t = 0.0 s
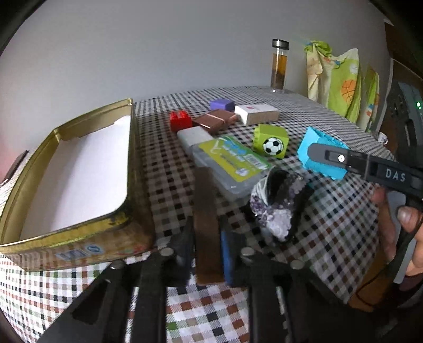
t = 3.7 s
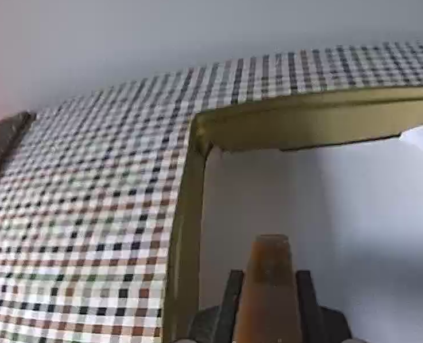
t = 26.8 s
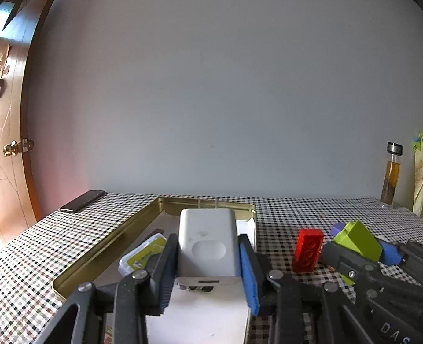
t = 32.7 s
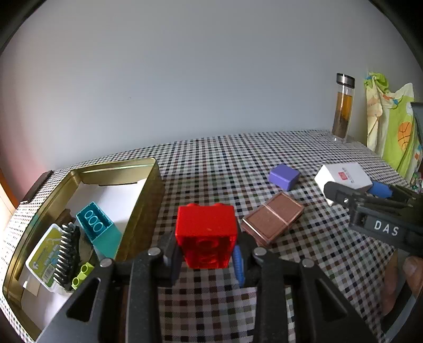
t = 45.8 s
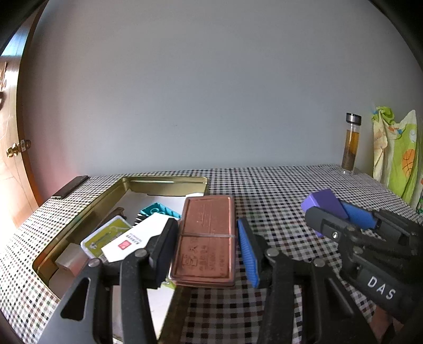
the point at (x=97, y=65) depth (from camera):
34.8 cm
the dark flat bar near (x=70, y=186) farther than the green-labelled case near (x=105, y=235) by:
22.2 cm
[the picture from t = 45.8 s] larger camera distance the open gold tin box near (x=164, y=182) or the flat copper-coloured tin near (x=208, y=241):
the open gold tin box
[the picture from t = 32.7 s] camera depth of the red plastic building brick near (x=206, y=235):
7.6 cm
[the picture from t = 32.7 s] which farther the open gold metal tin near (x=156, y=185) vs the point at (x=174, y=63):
the point at (x=174, y=63)
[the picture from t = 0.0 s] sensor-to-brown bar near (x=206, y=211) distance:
12.0 cm
